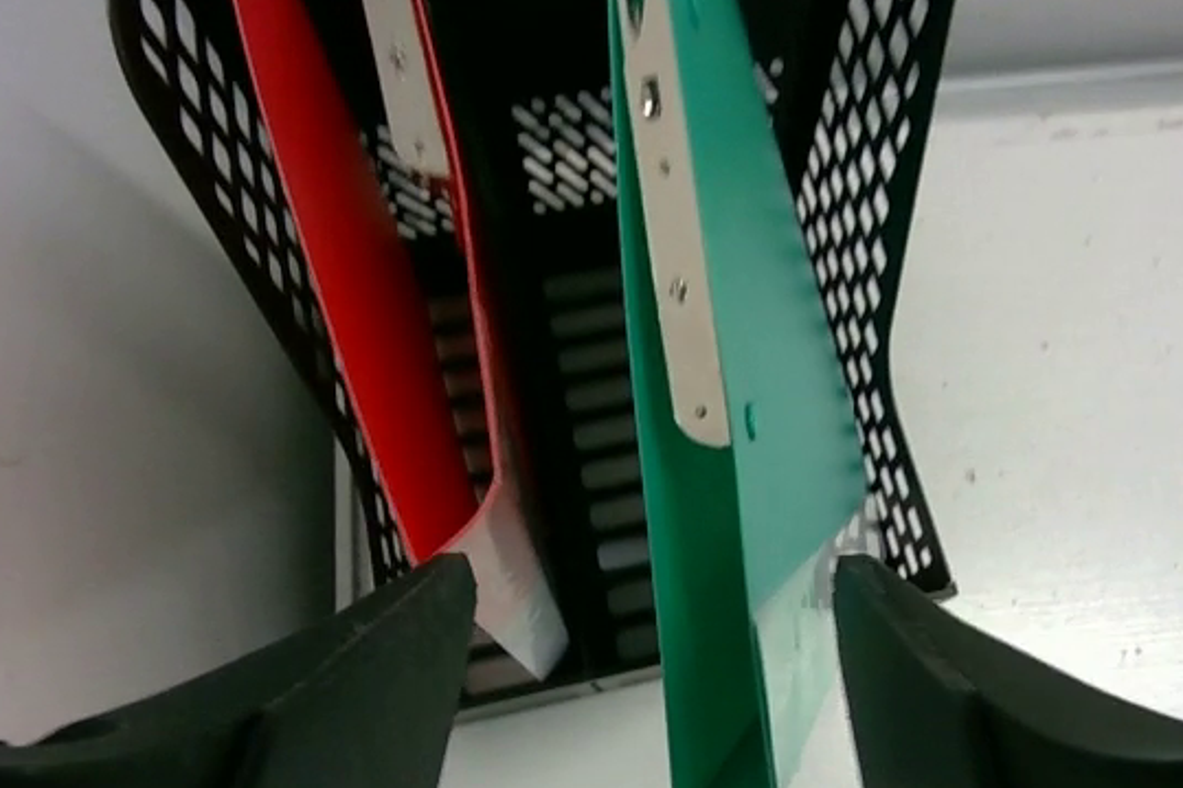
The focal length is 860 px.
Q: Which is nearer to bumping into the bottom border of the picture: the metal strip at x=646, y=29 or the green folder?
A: the green folder
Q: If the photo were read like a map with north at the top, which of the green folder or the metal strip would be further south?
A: the green folder
